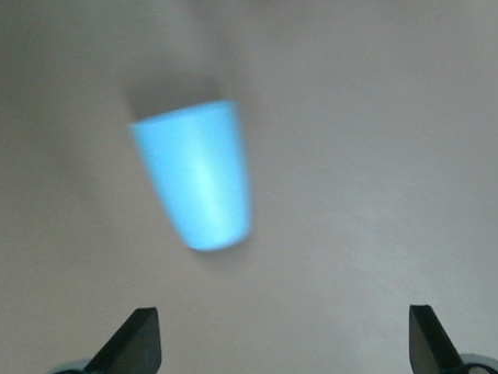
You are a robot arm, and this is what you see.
what's the forward distance to the light-blue cup from the fingertips along the approach axis
(in centimeters) Format: JSON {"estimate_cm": 15.2}
